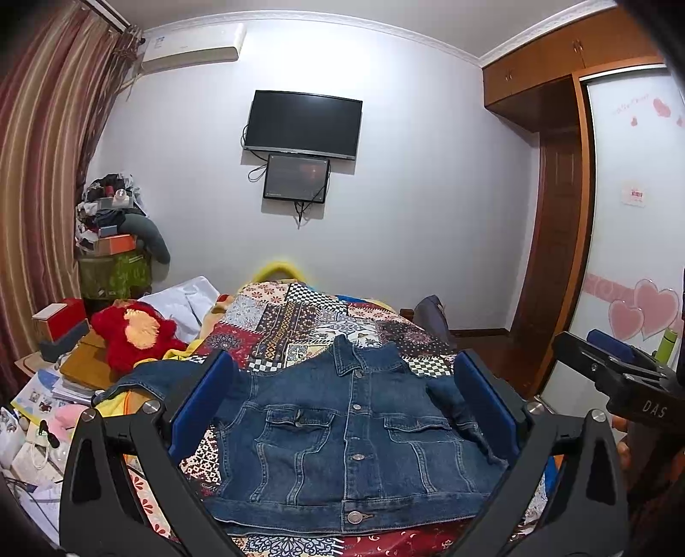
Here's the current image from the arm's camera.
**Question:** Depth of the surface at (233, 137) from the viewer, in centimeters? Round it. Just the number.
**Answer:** 148

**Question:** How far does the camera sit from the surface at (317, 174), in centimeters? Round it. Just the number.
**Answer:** 157

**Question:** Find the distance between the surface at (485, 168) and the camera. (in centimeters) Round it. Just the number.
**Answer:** 178

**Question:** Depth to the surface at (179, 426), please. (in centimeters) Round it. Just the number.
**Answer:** 6

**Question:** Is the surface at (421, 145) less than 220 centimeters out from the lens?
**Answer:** yes

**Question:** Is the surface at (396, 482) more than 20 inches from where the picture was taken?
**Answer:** no

